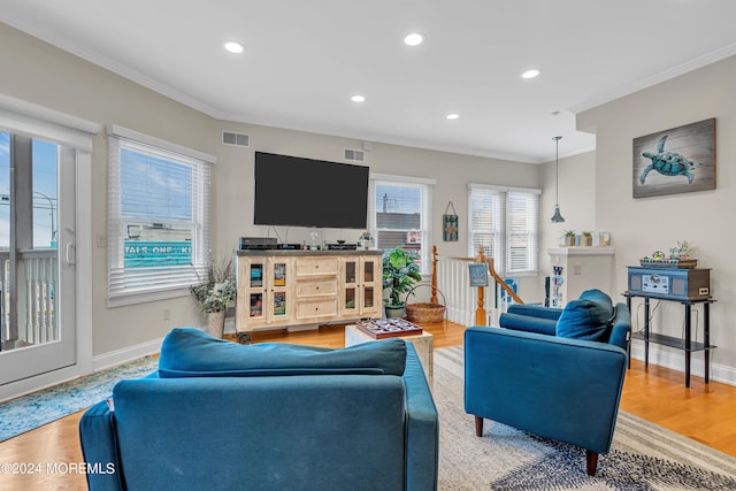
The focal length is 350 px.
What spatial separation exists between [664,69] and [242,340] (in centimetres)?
489

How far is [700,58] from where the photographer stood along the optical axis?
9.73 ft

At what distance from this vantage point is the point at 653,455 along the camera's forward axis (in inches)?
74.0

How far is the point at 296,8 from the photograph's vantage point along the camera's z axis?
241cm

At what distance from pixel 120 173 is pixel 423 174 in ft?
13.0

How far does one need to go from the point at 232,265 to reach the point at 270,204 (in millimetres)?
898

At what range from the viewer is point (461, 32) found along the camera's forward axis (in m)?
2.66

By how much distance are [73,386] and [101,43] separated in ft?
8.95

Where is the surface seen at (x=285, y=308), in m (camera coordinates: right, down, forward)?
(-0.97, 0.75, 4.18)

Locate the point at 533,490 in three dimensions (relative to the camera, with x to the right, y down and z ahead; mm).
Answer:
(751, 1115, 1612)

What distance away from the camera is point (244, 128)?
14.5ft

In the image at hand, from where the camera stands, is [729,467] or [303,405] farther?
[729,467]

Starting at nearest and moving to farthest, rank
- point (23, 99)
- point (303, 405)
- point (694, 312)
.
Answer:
1. point (303, 405)
2. point (23, 99)
3. point (694, 312)

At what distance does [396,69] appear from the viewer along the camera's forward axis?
3230 mm

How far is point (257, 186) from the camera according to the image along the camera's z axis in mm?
4148

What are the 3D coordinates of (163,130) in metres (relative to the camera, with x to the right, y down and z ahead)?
(-2.09, -1.18, 3.63)

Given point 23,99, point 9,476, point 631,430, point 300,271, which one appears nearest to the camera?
point 9,476

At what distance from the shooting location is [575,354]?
167 cm

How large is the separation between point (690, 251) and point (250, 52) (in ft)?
13.6

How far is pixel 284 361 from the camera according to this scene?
106 cm

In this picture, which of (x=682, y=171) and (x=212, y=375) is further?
(x=682, y=171)

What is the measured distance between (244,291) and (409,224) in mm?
2722

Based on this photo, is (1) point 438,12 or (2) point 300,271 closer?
(1) point 438,12
